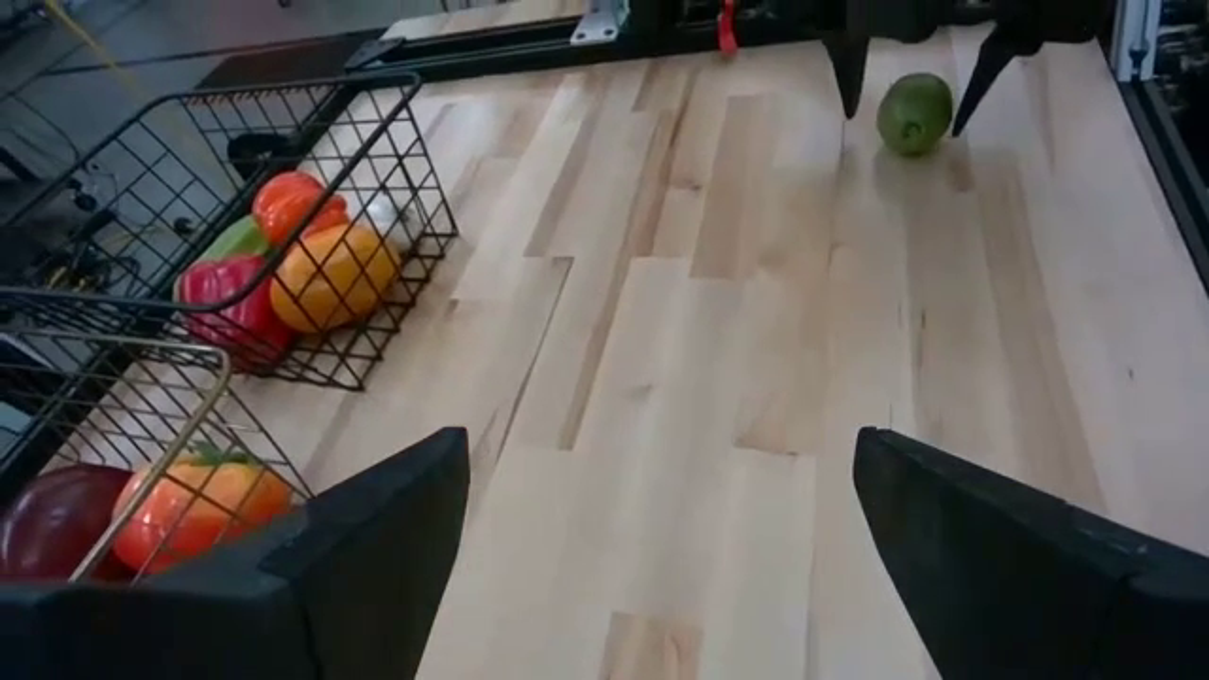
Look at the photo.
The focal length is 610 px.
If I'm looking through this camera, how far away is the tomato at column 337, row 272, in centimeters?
~41.6 centimeters
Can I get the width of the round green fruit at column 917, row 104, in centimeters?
~4.6 centimeters
